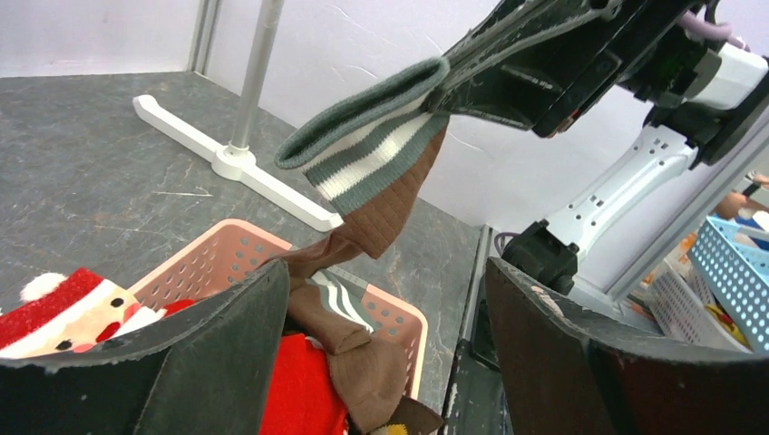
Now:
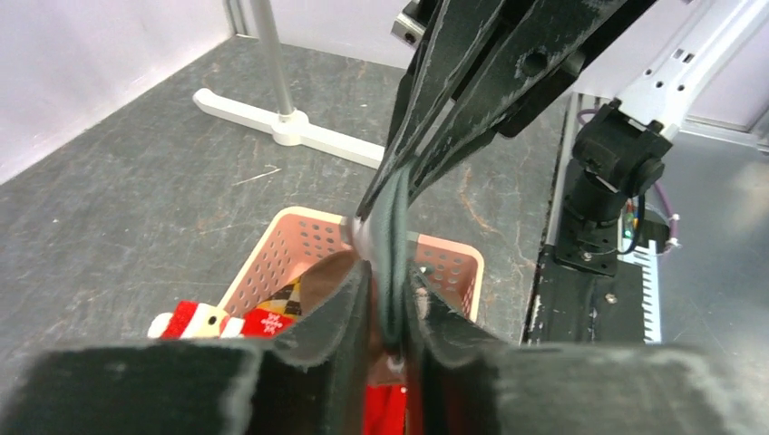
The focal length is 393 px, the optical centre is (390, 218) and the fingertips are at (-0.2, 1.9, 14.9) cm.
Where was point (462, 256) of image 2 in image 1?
[407, 315]
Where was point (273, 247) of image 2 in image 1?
[204, 254]
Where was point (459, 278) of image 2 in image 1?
[396, 339]
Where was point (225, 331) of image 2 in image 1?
[132, 318]
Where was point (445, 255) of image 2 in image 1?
[389, 311]
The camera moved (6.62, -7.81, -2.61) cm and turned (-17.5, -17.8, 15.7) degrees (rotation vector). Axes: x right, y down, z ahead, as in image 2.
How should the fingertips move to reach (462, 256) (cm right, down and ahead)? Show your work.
Same point in image 1: (407, 315)
Lens distortion: small
With the camera's turn undone = (407, 315) rotated by (17.5, 17.8, -15.7) degrees = (543, 170)
Parallax in y = 170 - 256 = -86 px
Pixels from centre = 170 - 218 = -48 px
Depth = (focal length · move down - pixels from centre · move ahead) / parallax = (393 · (-7.81) - (-48) · (-2.61)) / (-86) = (-3069.33 - 125.28) / (-86) = -3194.61 / (-86) = 37.1 cm
Right of the camera = (x - centre x) · depth / focal length = (462 - 390) · 37.1 / 393 = 6.8 cm
Down from the camera = (y - centre y) · depth / focal length = (256 - 218) · 37.1 / 393 = 3.6 cm
Offset = (right, down, depth) - fingertips = (6.8, 3.6, 37.1) - (-0.2, 1.9, 14.9) = (7.0, 1.7, 22.2) cm
Between the fingers? no
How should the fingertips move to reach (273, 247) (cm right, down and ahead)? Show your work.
Same point in image 1: (204, 254)
Lens distortion: small
With the camera's turn undone = (204, 254) rotated by (17.5, 17.8, -15.7) degrees = (336, 165)
Parallax in y = 165 - 247 = -82 px
Pixels from centre = 165 - 218 = -53 px
Depth = (focal length · move down - pixels from centre · move ahead) / parallax = (393 · (-7.81) - (-53) · (-2.61)) / (-82) = (-3069.33 - 138.33) / (-82) = -3207.66 / (-82) = 39.1 cm
Right of the camera = (x - centre x) · depth / focal length = (273 - 390) · 39.1 / 393 = -11.6 cm
Down from the camera = (y - centre y) · depth / focal length = (247 - 218) · 39.1 / 393 = 2.9 cm
Offset = (right, down, depth) - fingertips = (-11.6, 2.9, 39.1) - (-0.2, 1.9, 14.9) = (-11.4, 1.0, 24.2) cm
Between the fingers? no
